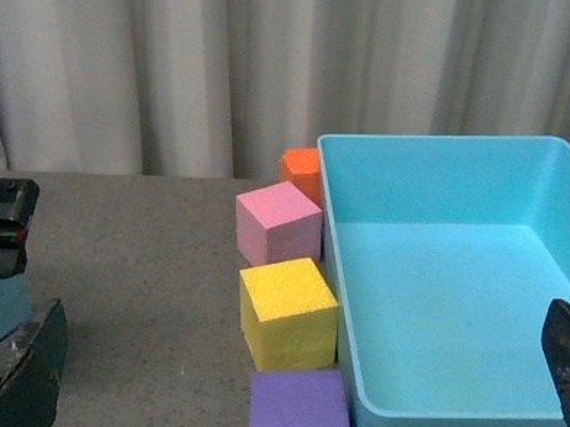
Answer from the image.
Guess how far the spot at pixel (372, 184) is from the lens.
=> 59.2 cm
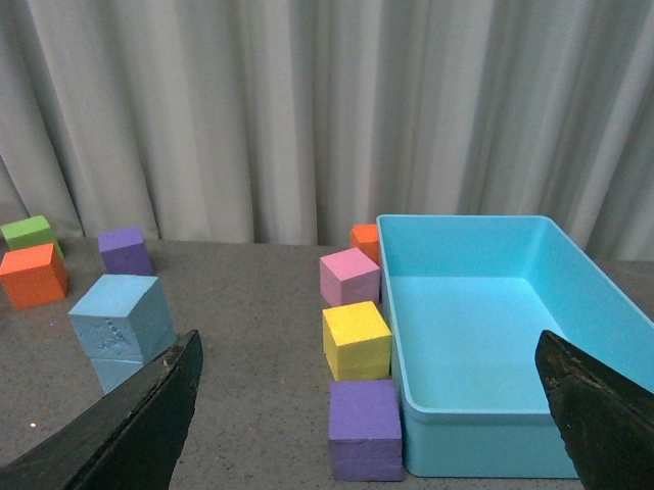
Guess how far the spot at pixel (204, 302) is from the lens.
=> 55.9 cm
